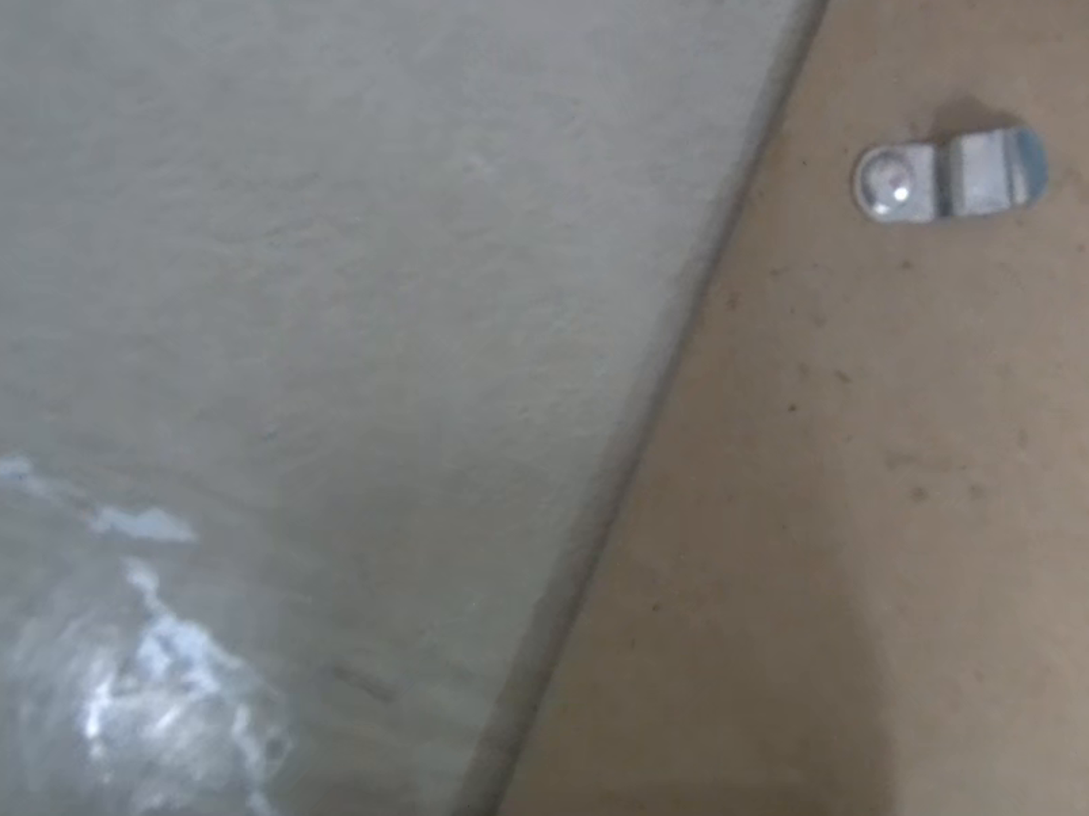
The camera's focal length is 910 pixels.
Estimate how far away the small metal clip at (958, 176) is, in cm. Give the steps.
True size ≈ 2.2 cm
Edges: (855, 192), (1046, 163)
Size in the image = sqrt((1046 - 855)^2 + (192 - 163)^2) = 193 px
Depth = focal length * true size / size in the image = 910 * 2.2 / 193 = 10.4 cm
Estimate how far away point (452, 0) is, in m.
0.087
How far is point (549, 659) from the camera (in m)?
0.095
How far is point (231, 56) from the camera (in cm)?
8.4
